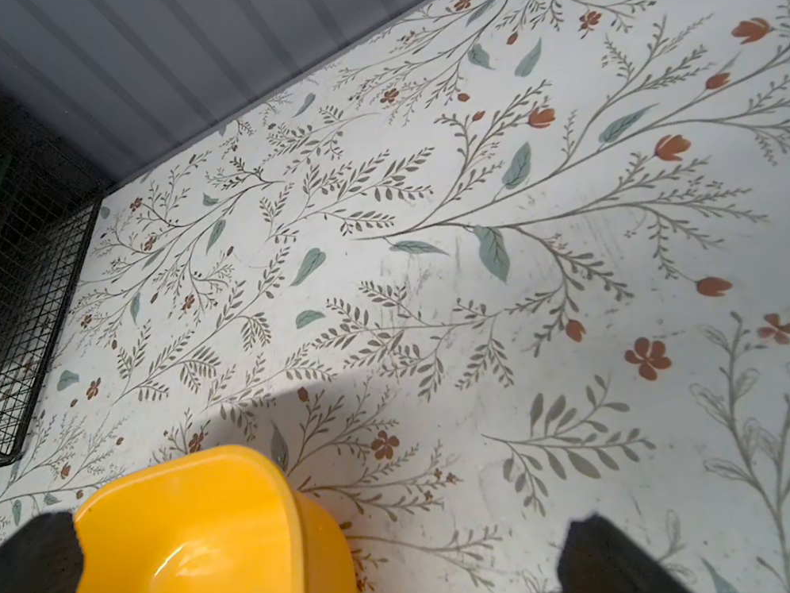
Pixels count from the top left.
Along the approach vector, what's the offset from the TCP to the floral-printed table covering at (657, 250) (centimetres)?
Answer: 15.9 centimetres more.
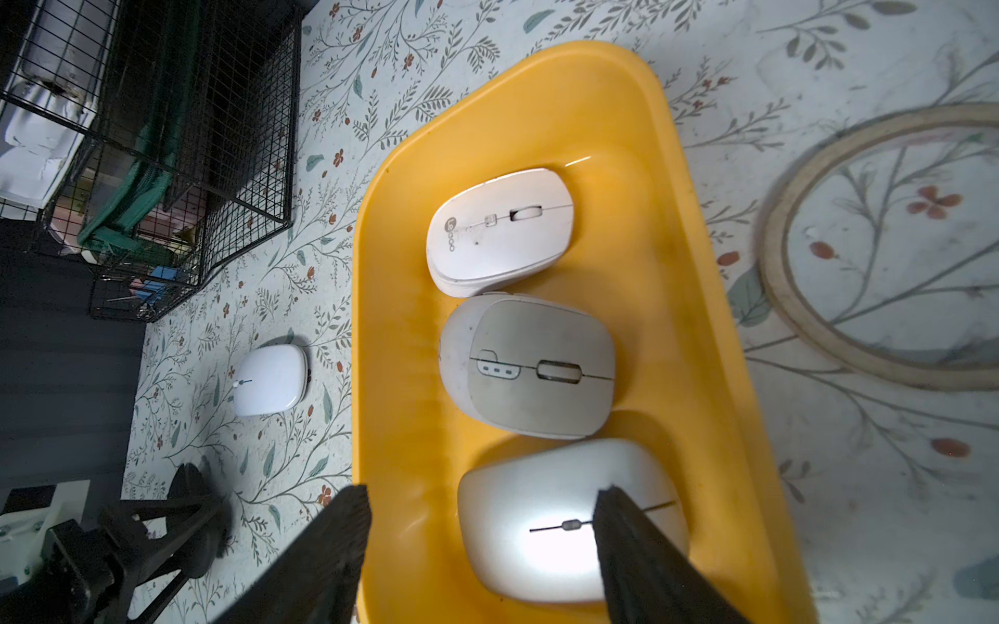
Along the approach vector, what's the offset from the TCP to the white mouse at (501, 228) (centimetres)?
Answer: 12.6 centimetres more.
